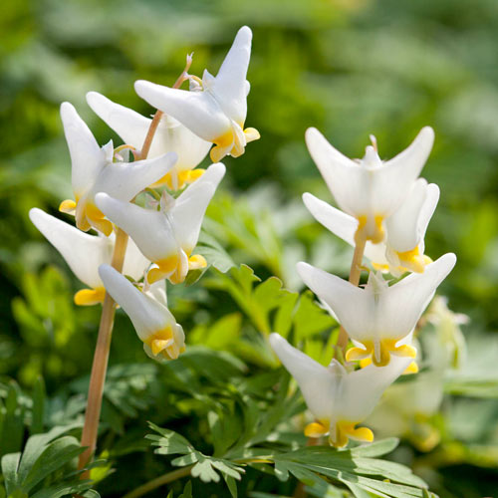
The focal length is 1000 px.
[INFO] the white petal at (140, 127) long side: 17 millimetres
[INFO] the white petal pair at (378, 307) camera depth: 126 millimetres
